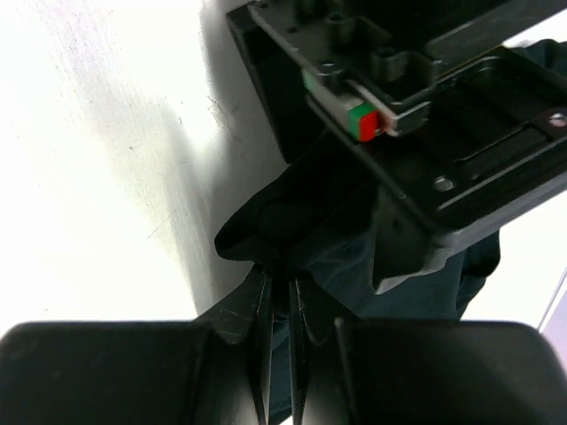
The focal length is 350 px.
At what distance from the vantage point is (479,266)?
1.044ft

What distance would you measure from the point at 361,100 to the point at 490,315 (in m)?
0.460

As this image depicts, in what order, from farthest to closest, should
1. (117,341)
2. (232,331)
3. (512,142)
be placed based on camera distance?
(512,142) → (232,331) → (117,341)

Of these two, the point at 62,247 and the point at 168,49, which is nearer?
the point at 168,49

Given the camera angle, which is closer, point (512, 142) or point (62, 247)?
point (512, 142)

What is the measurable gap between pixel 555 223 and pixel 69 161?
18.37 inches

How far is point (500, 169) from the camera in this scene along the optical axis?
89 mm

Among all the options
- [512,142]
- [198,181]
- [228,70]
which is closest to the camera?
[512,142]

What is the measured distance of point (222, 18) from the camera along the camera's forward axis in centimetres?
15.4

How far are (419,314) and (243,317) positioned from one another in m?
0.263

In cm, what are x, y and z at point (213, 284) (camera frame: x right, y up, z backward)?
(-4.4, -4.8, -22.9)

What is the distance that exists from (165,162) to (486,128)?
0.140 m

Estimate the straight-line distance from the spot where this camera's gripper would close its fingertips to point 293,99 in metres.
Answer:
0.077

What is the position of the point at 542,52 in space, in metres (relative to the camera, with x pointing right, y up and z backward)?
(0.165, 0.100, -0.217)

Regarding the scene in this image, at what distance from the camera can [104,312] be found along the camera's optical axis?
205mm

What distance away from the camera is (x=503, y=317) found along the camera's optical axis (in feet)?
1.519

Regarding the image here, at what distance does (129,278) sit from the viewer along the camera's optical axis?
7.89 inches

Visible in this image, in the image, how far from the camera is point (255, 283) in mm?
105

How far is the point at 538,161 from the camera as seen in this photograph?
0.087 metres

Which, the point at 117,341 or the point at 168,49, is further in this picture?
the point at 168,49

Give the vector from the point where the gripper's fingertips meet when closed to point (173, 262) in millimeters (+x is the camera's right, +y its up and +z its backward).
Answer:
(-64, -10, -58)

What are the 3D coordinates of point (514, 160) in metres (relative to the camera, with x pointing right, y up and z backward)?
(0.060, 0.013, -0.088)

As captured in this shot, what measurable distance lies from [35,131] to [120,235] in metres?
0.064

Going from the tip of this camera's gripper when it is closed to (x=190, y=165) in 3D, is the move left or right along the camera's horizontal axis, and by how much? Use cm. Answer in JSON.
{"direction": "left", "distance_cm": 4.7}

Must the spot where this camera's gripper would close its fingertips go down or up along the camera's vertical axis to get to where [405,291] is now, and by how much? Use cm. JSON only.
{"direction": "down", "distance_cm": 4.4}

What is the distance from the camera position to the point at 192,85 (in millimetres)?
163

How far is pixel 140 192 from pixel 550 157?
0.167 m
